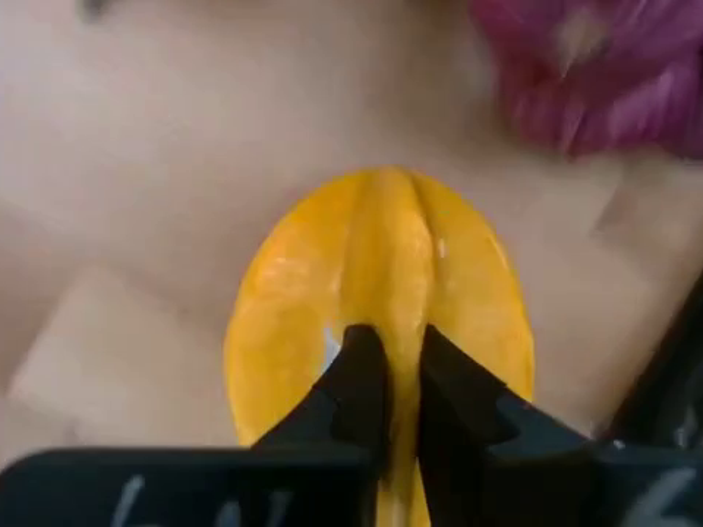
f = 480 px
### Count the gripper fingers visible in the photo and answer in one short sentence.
Two gripper fingers are visible.

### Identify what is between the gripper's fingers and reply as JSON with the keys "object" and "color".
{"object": "raised ridge of a rounded item", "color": "yellow-orange"}

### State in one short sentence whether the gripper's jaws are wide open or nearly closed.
The gripper's jaws are nearly closed.

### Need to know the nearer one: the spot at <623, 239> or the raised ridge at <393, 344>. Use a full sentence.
Weighing the spot at <623, 239> against the raised ridge at <393, 344> for camera distance, the nearer is the raised ridge at <393, 344>.

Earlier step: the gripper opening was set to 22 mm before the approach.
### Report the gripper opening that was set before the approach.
22 mm

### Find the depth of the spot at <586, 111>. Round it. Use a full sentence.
The spot at <586, 111> appears at a camera distance of 0.13 meters.

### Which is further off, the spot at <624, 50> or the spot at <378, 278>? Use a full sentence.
Between the spot at <624, 50> and the spot at <378, 278>, the greater distance from the camera belongs to the spot at <624, 50>.

